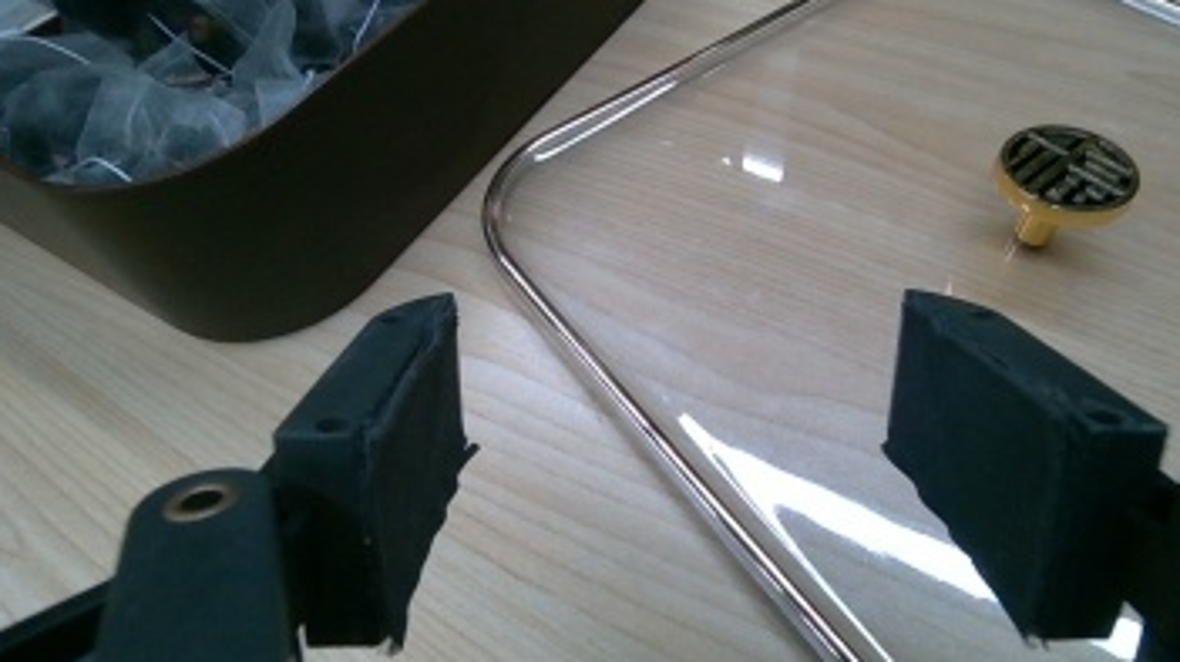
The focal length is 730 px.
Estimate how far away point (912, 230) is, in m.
0.21
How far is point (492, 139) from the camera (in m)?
0.24
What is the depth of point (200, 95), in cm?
18.6
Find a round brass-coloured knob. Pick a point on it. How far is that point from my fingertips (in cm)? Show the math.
Where the fingertips would meet: pixel (671, 331), depth ~ 11.2 cm
Round brass-coloured knob: pixel (1067, 176), depth ~ 18.3 cm
Ahead = object depth - fingertip depth = 18.3 - 11.2 = 7.1 cm
Right of the fingertips ~ 10.5 cm
Down from the fingertips ~ -3.5 cm
Straight-line distance = sqrt(ahead**2 + right**2 + down**2) = sqrt(7.1**2 + 10.5**2 + (-3.5)**2) = 13.1 cm
